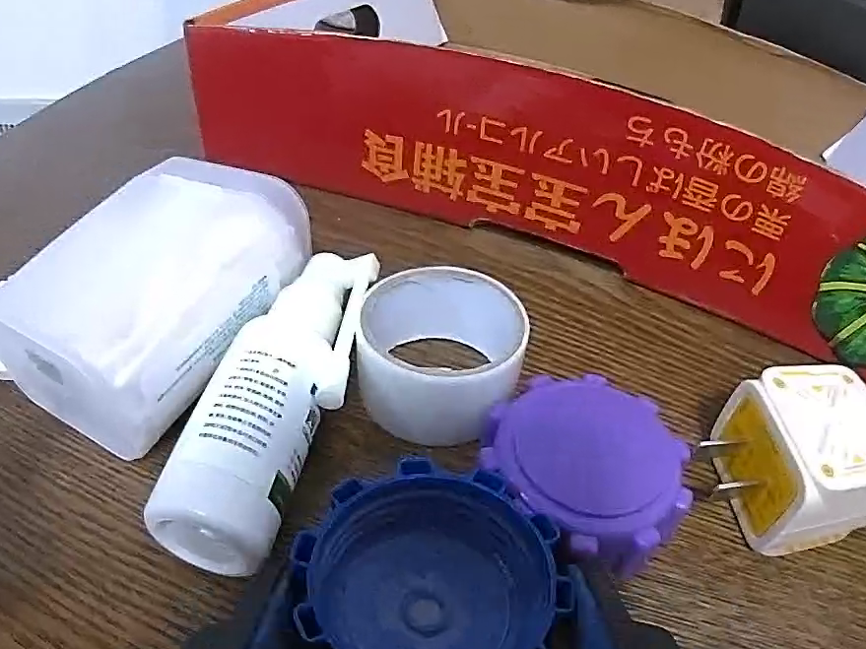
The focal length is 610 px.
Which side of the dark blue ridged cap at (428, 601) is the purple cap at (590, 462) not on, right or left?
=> Left
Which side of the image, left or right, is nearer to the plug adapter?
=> Right
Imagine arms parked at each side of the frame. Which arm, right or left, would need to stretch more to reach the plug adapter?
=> Left
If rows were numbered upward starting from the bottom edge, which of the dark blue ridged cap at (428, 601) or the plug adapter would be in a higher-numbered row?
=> The plug adapter
